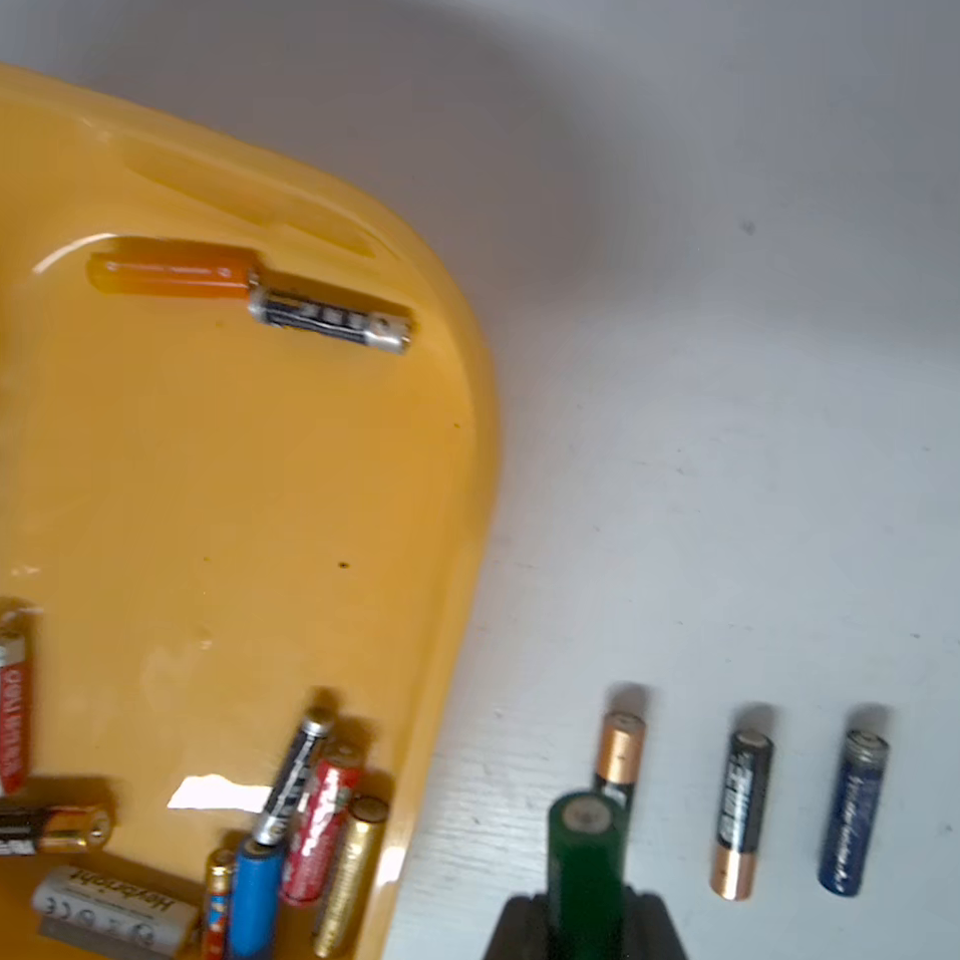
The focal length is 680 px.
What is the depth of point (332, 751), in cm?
20.9
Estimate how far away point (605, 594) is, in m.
0.21
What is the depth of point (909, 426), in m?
0.20
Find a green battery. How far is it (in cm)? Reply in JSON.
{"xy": [589, 818], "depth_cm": 8.6}
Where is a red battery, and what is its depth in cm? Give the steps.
Pixel: (335, 776)
Edge pixels: (295, 904), (346, 746)
Size in the image = √((346 − 295)² + (904 − 746)²) = 166 px
Real size ≈ 5.0 cm
Distance from the camera = focal length × real size / size in the image = 680 × 5.0 / 166 = 20.5 cm
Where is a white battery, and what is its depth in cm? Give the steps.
Pixel: (81, 897)
Edge pixels: (40, 885), (190, 933)
Size in the image = √((190 − 40)² + (933 − 885)²) = 157 px
Real size ≈ 4.8 cm
Distance from the camera = focal length × real size / size in the image = 680 × 4.8 / 157 = 20.8 cm
